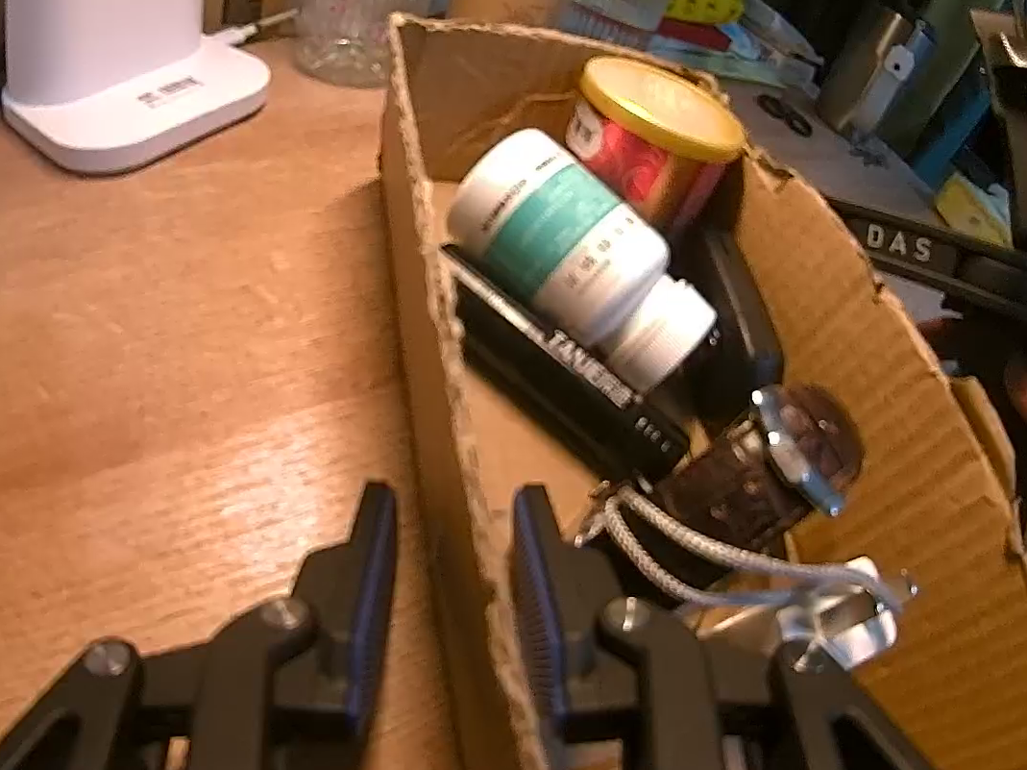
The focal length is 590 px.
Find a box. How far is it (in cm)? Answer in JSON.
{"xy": [935, 480], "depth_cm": 10.6}
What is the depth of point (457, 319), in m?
0.152
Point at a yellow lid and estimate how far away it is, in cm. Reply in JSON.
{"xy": [642, 97], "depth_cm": 15.9}
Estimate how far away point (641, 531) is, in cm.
10.0
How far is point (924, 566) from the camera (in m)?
0.104
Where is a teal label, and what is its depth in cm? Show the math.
Pixel: (546, 228)
Opposite edges: (519, 203), (570, 251)
Apparent size = sqrt((570 - 519)^2 + (251 - 203)^2) = 70 px
Physical size ≈ 1.8 cm
Depth = focal length * physical size / apparent size = 590 * 1.8 / 70 = 15.2 cm
